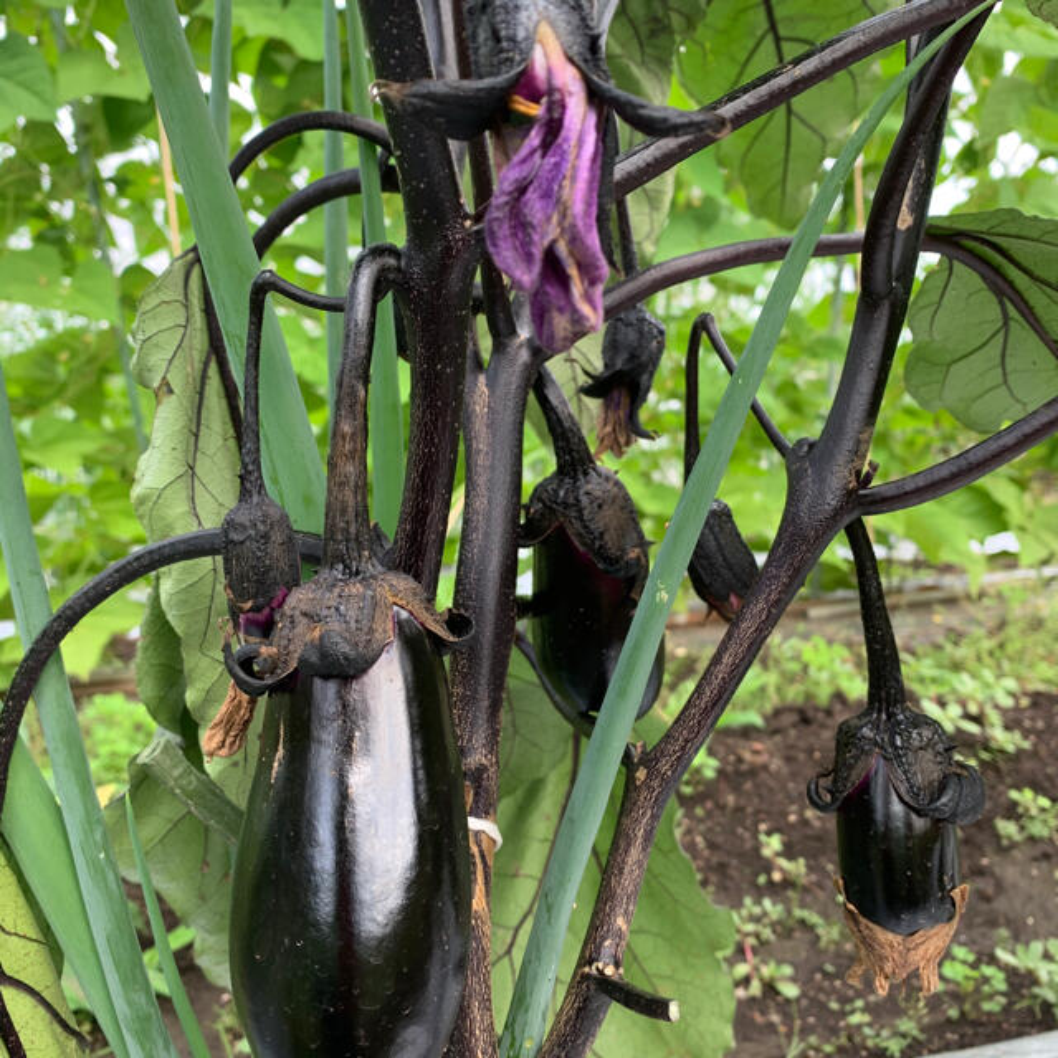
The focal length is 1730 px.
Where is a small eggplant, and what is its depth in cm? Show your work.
Pixel: (895, 812)
Endpoints: (858, 521), (928, 994)
Size in pixels = √((928 − 858)² + (994 − 521)²) = 478 px
Real size ≈ 12.9 cm
Distance = focal length × real size ÷ size in pixels = 1730 × 12.9 ÷ 478 = 46.7 cm
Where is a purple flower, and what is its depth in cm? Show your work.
Pixel: (551, 197)
Endpoints: (544, 22), (557, 349)
Size in pixels = √((557 − 544)² + (349 − 22)²) = 327 px
Real size ≈ 5.8 cm
Distance = focal length × real size ÷ size in pixels = 1730 × 5.8 ÷ 327 = 30.7 cm
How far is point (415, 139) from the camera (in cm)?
34.9
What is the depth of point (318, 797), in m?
0.353
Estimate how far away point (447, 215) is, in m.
0.359
